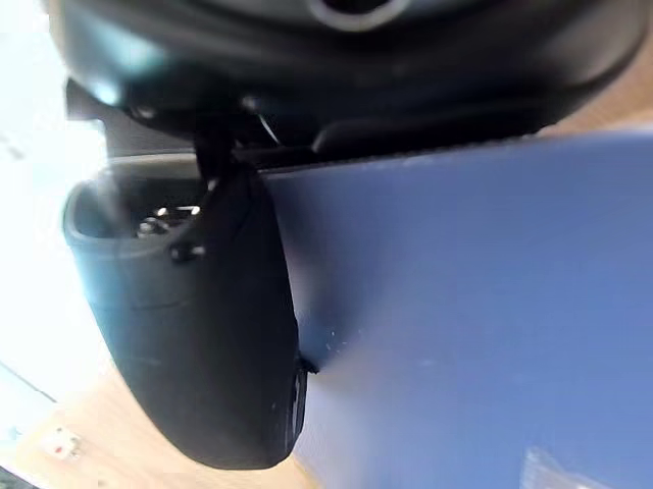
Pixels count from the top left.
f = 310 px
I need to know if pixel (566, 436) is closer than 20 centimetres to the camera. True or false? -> True.
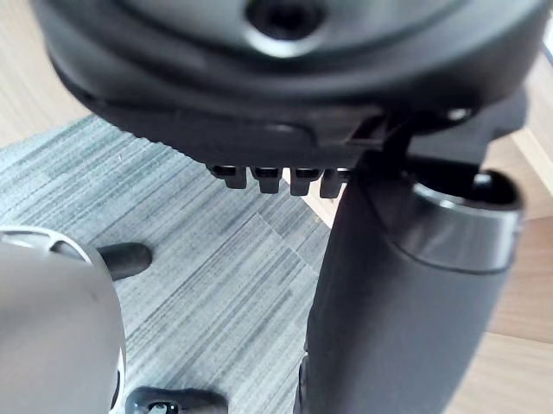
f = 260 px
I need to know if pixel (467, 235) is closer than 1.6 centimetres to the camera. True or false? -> False.
